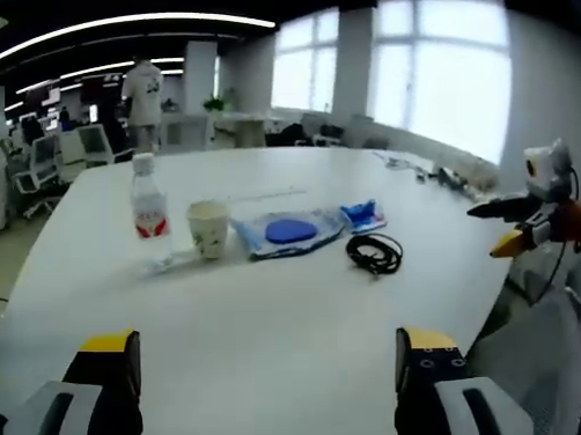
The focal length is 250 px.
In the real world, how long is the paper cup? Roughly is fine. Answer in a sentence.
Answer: The maximum extent of the paper cup is roughly 4 inches.
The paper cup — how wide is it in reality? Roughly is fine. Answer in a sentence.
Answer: Measured across, the paper cup comes to 2 inches.
